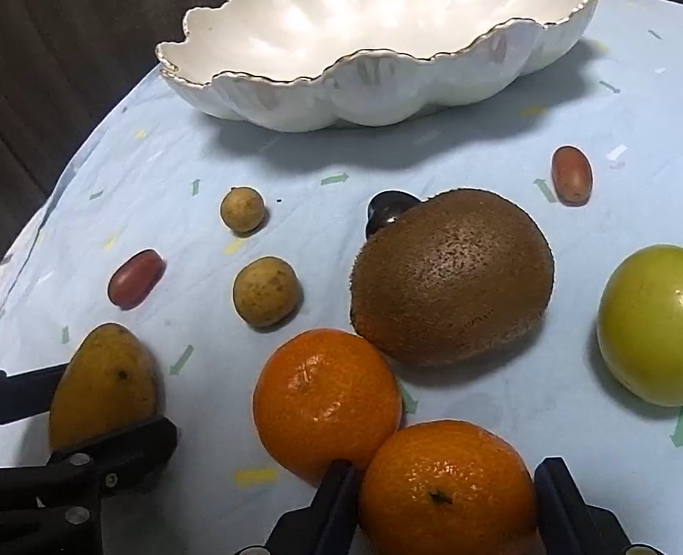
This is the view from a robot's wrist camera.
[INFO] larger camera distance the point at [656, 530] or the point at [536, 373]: the point at [536, 373]
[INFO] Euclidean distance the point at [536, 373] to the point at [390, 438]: 2 in
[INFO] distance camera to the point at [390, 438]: 4 in
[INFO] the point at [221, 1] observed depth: 20 in
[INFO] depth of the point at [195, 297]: 8 in
